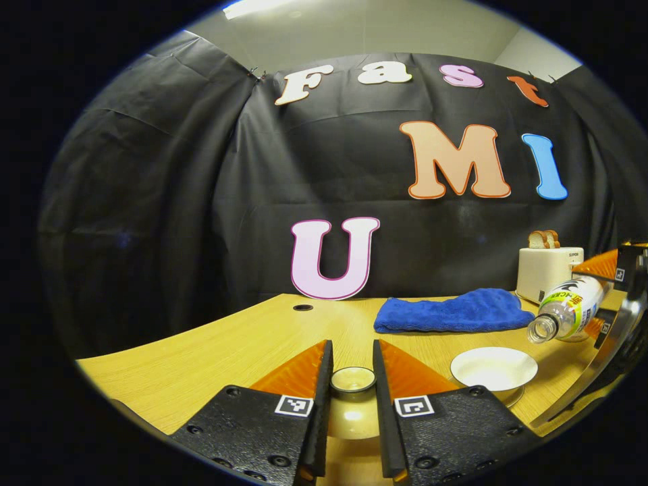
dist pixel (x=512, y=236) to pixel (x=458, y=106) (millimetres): 597
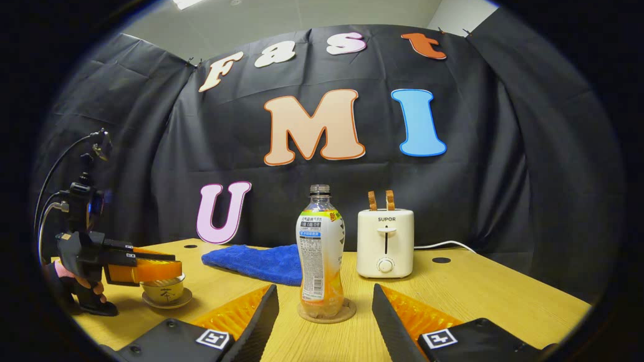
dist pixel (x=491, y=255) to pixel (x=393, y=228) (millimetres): 511
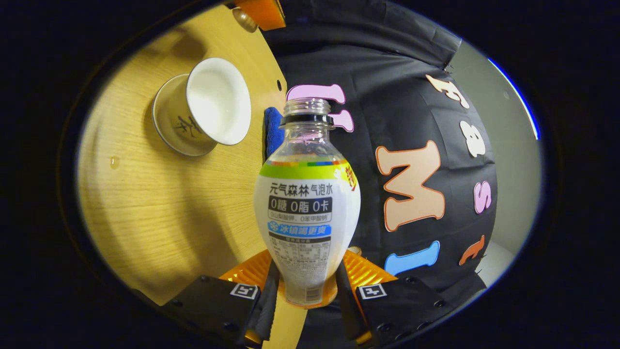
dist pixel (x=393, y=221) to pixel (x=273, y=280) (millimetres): 598
